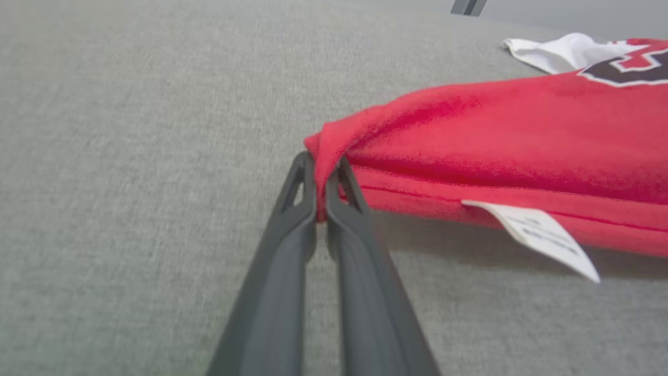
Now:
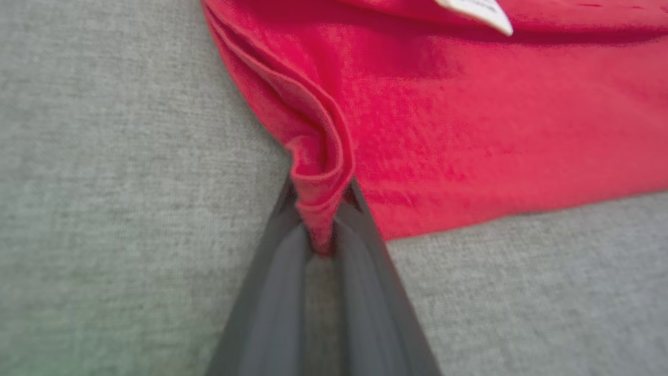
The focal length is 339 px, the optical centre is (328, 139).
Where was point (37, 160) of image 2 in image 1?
[218, 201]
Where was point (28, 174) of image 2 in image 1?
[214, 208]
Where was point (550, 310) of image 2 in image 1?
[551, 321]
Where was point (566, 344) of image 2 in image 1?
[565, 347]
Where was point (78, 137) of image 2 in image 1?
[239, 189]
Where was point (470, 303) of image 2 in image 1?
[486, 308]
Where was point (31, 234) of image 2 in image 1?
[218, 240]
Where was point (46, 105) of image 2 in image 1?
[220, 171]
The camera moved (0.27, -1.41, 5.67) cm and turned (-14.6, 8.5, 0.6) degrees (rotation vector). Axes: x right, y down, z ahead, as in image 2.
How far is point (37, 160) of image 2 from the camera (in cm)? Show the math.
In image 1: (218, 201)
Lens distortion: too large to triangulate
Depth ≈ 7.8 cm
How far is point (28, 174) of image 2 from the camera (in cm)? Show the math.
In image 1: (214, 208)
Lens distortion: too large to triangulate
Depth ≈ 7.6 cm
